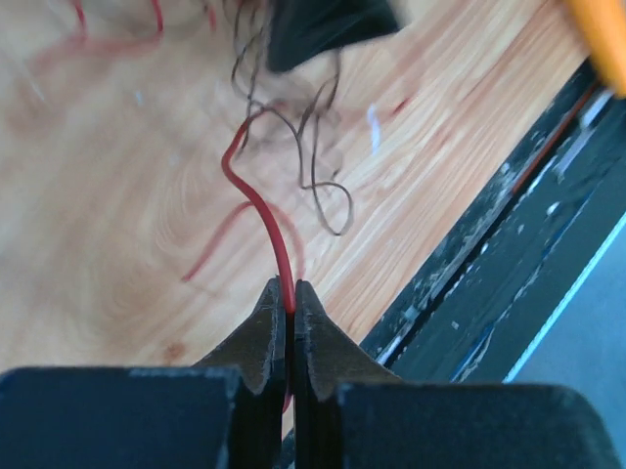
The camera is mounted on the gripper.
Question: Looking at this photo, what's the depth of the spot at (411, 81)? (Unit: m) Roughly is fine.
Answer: 0.32

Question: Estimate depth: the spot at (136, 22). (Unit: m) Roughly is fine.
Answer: 0.24

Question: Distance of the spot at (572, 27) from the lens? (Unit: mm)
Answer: 376

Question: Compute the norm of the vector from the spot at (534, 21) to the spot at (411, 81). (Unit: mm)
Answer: 134

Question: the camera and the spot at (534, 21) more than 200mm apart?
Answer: Yes

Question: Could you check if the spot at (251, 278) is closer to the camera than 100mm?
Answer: No

